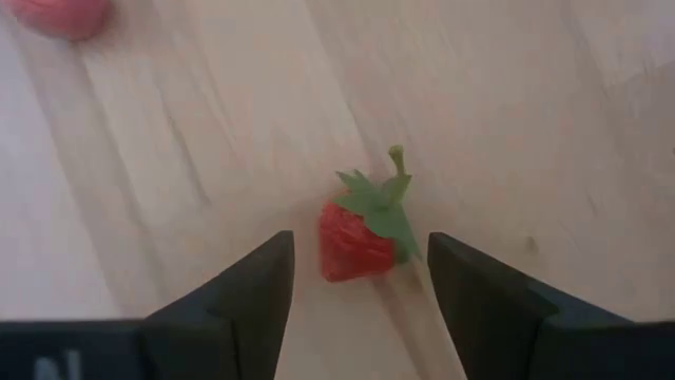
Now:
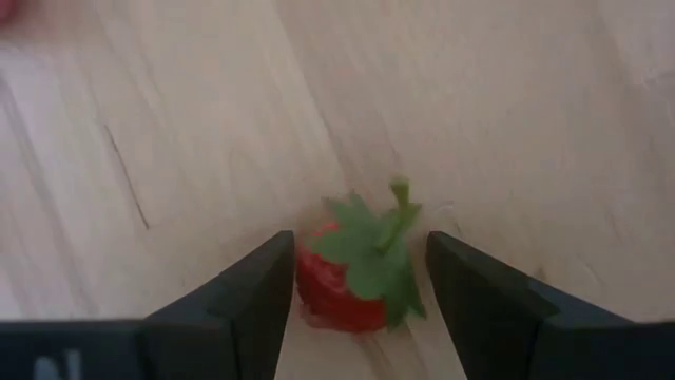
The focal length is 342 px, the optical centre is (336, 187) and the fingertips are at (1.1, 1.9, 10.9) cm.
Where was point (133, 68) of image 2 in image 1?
[196, 72]
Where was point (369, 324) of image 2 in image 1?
[380, 268]
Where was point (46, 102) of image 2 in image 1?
[125, 100]
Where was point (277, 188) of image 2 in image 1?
[314, 171]
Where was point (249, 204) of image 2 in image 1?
[290, 184]
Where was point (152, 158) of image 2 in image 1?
[210, 147]
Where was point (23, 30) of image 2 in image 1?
[107, 41]
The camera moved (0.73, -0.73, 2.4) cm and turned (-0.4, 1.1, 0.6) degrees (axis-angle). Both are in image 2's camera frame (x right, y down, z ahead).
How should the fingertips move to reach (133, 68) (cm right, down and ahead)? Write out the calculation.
In image 1: (196, 72)
Lens distortion: small
With the camera's turn undone = (196, 72) rotated by (0.4, -1.1, -0.6) degrees = (187, 70)
Parallax in x = 187 − 133 = 54 px
Pixels from centre = 187 − 336 = -149 px
Depth = (focal length × move right − pixels from centre × move ahead) / parallax = (342 × 0.73 − (-149) × 2.4) / 54 = (249.66 − (-357.6)) / 54 = 607.26 / 54 = 11.2 cm
Right of the camera = (x − centre x) × depth / focal length = (133 − 336) × 11.2 / 342 = -6.6 cm
Down from the camera = (y − centre y) × depth / focal length = (68 − 187) × 11.2 / 342 = -3.9 cm
From the fingertips = (right, down, depth) − fingertips = (-6.6, -3.9, 11.2) − (1.1, 1.9, 10.9) = (-7.7, -5.8, 0.3) cm
Between the fingers? no
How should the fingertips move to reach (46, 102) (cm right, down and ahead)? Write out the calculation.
In image 1: (125, 100)
Lens distortion: small
With the camera's turn undone = (125, 100) rotated by (0.4, -1.1, -0.6) degrees = (115, 99)
Parallax in x = 115 − 46 = 69 px
Pixels from centre = 115 − 336 = -221 px
Depth = (focal length × move right − pixels from centre × move ahead) / parallax = (342 × 0.73 − (-221) × 2.4) / 69 = (249.66 − (-530.4)) / 69 = 780.06 / 69 = 11.3 cm
Right of the camera = (x − centre x) × depth / focal length = (46 − 336) × 11.3 / 342 = -9.6 cm
Down from the camera = (y − centre y) × depth / focal length = (102 − 187) × 11.3 / 342 = -2.8 cm
From the fingertips = (right, down, depth) − fingertips = (-9.6, -2.8, 11.3) − (1.1, 1.9, 10.9) = (-10.7, -4.7, 0.4) cm
Between the fingers? no
